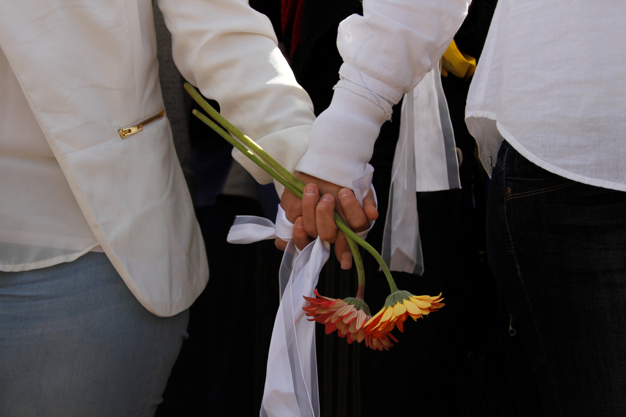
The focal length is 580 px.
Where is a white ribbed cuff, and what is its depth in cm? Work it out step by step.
Pixel: (345, 136)
Endpoints: (322, 178), (368, 91)
Span in pixels = sqrt((368 - 322)^2 + (178 - 91)^2) = 98 px
True span ≈ 11.3 cm
Distance from the camera = focal length * true span / span in pixels = 580 * 11.3 / 98 = 66.9 cm
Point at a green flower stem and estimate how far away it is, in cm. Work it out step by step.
Pixel: (276, 175)
Endpoints: (185, 87), (397, 287)
Span in pixels = sqrt((397 - 185)^2 + (287 - 87)^2) = 291 px
True span ≈ 33.9 cm
Distance from the camera = focal length * true span / span in pixels = 580 * 33.9 / 291 = 67.6 cm
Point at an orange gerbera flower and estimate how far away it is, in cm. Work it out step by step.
Pixel: (400, 312)
Endpoints: (365, 329), (440, 294)
Span in pixels = sqrt((440 - 365)^2 + (329 - 294)^2) = 83 px
True span ≈ 7.7 cm
Distance from the camera = focal length * true span / span in pixels = 580 * 7.7 / 83 = 53.8 cm
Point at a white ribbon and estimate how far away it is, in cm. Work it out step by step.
Pixel: (418, 170)
Endpoints: (399, 269), (437, 67)
Span in pixels = sqrt((437 - 399)^2 + (269 - 67)^2) = 206 px
True span ≈ 28.5 cm
Distance from the camera = focal length * true span / span in pixels = 580 * 28.5 / 206 = 80.2 cm
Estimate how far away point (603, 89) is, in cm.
52.8
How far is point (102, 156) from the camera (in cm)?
64.4
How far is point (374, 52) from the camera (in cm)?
65.5
